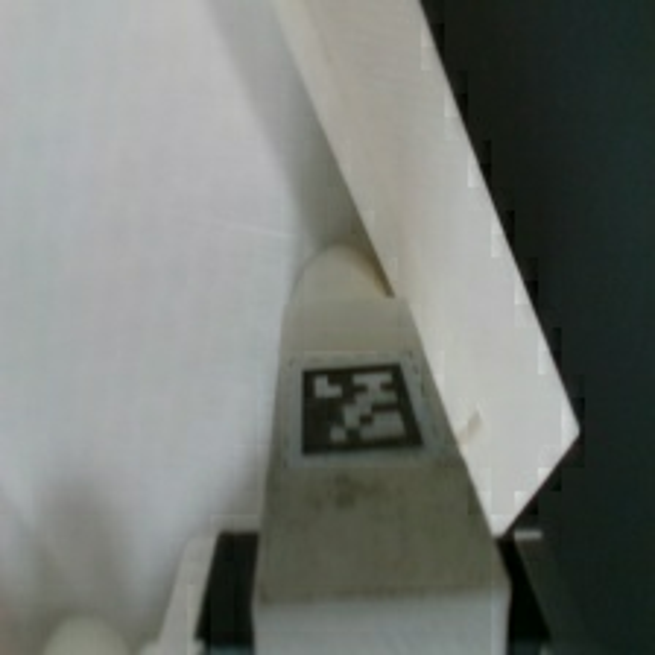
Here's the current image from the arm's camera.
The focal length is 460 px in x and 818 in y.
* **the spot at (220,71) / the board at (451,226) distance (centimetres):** 6.9
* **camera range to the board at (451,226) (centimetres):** 11.6
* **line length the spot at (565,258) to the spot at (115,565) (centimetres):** 15.9
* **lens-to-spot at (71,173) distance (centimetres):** 13.6
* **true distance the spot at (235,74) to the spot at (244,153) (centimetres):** 1.3
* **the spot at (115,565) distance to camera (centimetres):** 15.9
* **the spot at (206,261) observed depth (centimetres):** 14.1
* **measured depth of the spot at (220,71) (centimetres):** 13.2
